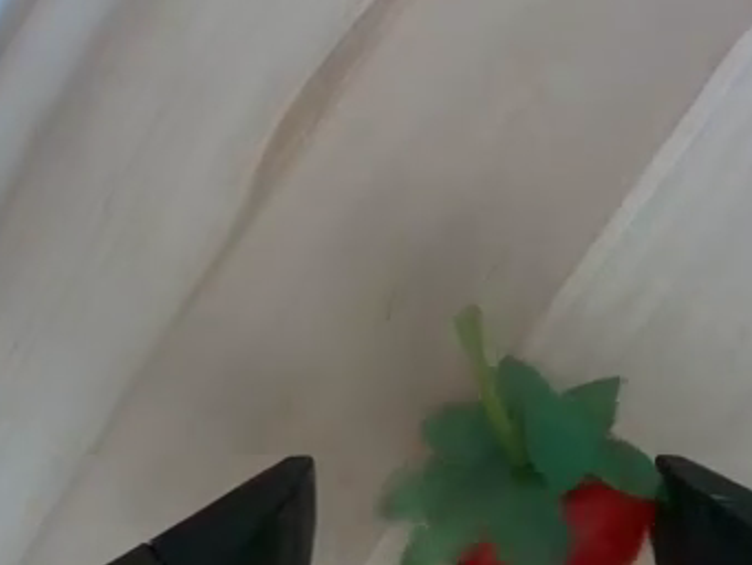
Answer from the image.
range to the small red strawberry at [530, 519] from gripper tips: 12 mm
